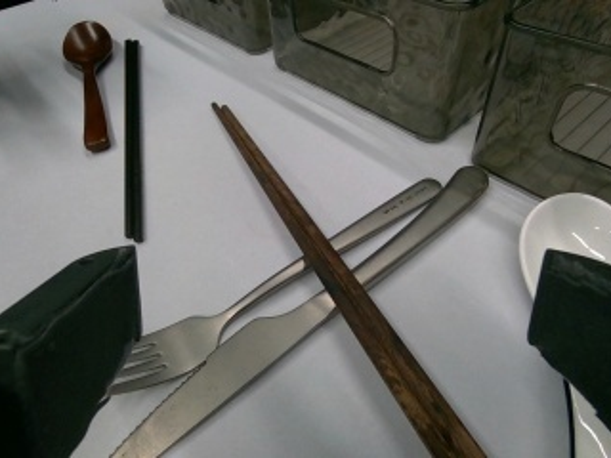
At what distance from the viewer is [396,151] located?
0.240m

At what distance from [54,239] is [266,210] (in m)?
0.115

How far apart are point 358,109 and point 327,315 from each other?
0.498 feet

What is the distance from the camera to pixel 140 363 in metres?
0.163

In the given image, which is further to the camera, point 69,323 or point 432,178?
point 432,178

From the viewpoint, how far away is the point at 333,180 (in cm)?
22.8

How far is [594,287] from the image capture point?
0.243 feet

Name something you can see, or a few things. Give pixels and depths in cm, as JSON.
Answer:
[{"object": "fork", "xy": [212, 334], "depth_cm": 17.0}, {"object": "knife", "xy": [270, 348], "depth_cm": 16.4}, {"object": "white spoon", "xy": [579, 229], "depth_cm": 17.5}]

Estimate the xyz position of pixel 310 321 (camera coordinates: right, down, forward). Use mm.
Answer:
(2, 38, 171)

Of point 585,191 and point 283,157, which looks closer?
point 585,191

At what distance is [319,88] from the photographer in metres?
0.290

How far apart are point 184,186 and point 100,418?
0.127 metres

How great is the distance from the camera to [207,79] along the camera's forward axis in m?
0.314

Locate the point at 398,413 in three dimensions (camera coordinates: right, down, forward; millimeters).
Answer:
(33, 65, 147)

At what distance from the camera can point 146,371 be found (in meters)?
0.160

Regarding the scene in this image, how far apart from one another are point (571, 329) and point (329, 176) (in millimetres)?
163

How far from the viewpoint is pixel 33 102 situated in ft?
1.037

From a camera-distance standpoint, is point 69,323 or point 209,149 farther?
point 209,149
